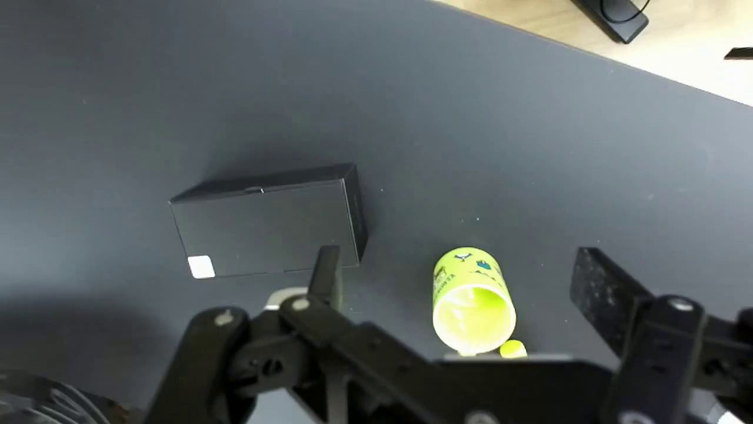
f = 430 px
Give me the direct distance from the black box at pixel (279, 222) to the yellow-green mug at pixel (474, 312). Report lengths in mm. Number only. 252
